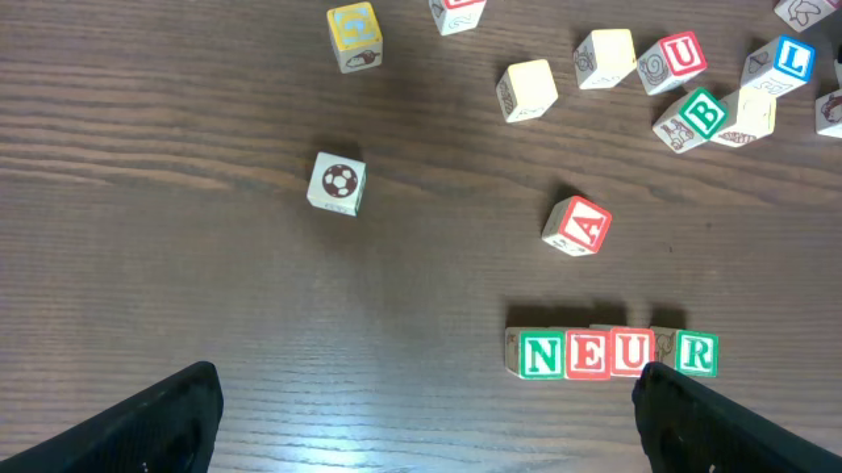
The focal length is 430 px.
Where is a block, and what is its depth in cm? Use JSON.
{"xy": [528, 92], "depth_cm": 28.6}
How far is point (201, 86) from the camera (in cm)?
29.2
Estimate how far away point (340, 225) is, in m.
0.291
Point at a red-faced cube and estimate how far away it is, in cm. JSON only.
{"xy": [588, 347], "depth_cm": 27.0}
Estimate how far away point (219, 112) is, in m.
0.291
